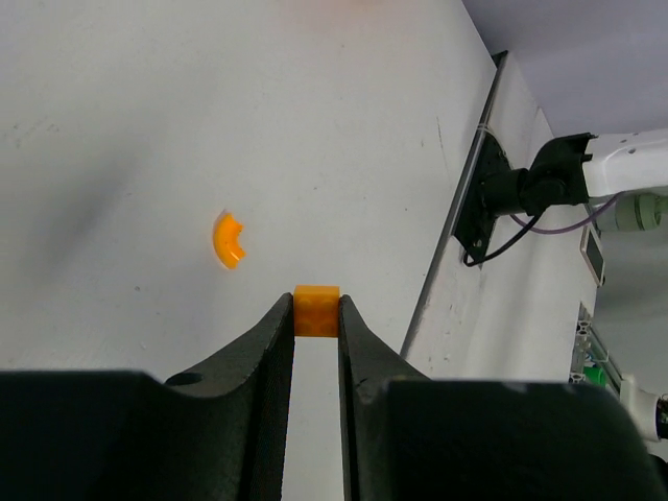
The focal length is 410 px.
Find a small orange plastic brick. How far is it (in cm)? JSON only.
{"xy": [228, 249], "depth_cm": 31.9}
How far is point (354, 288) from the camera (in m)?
0.419
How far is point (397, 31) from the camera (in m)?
0.492
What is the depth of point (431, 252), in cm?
51.5
